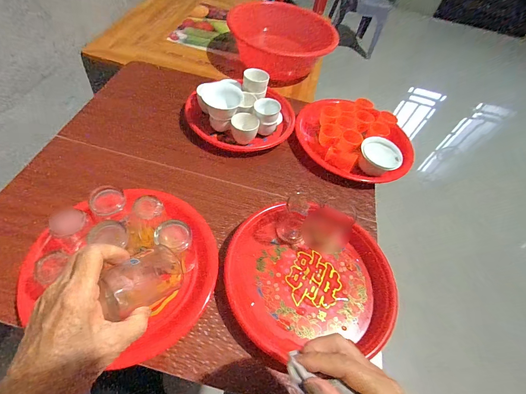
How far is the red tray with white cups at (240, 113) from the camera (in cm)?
60.9
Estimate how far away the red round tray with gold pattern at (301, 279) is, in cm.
42.4
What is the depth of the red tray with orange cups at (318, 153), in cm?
59.8
